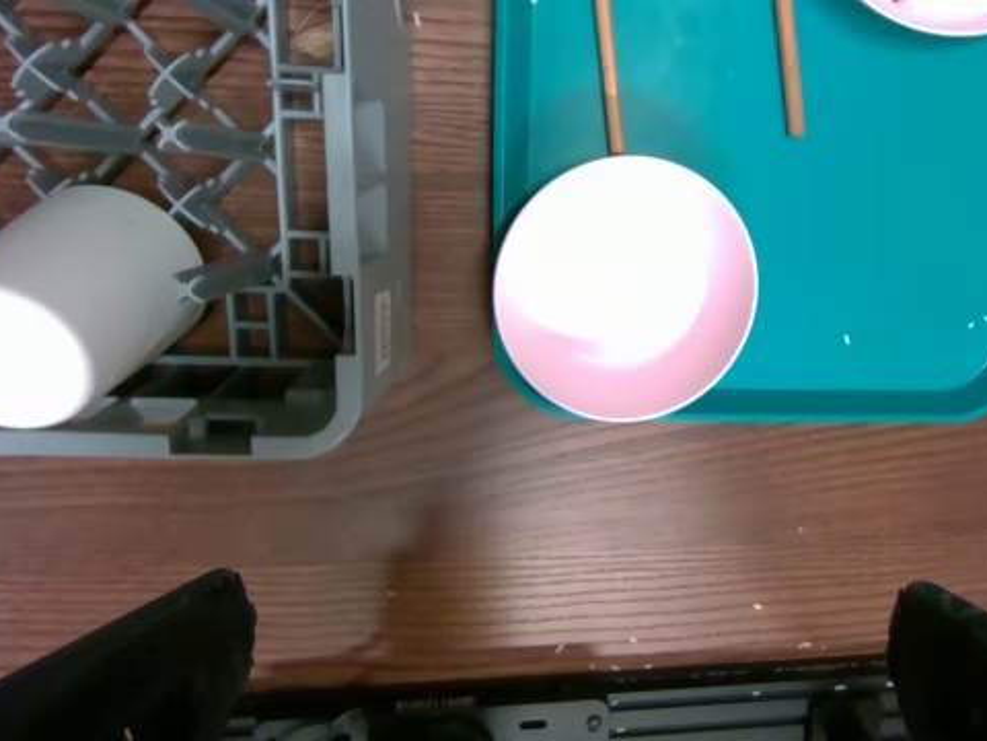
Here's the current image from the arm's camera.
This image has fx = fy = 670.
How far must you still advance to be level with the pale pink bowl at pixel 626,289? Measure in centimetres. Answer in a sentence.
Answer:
The forward offset of the pale pink bowl at pixel 626,289 from the gripper's fingertips along the gripper's pointing direction is 24.7 cm.
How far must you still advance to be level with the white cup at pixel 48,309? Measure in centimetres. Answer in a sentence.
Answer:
The forward offset of the white cup at pixel 48,309 from the gripper's fingertips along the gripper's pointing direction is 13.3 cm.
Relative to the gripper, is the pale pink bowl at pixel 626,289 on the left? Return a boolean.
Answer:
False
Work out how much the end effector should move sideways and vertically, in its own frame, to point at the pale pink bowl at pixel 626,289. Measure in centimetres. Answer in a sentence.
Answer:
The alignment correction needed for the pale pink bowl at pixel 626,289 in gripper coordinates is 2.6 cm to the right and 3.7 cm down.
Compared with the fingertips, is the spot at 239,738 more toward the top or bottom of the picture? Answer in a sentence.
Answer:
The spot at 239,738 is closer to the bottom edge than the fingertips.
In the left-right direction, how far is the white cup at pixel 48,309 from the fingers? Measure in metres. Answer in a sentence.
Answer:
The lateral shift required before the jaws line up with the white cup at pixel 48,309 is 0.172 m to the left.
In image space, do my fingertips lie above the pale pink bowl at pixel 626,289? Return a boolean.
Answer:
False.
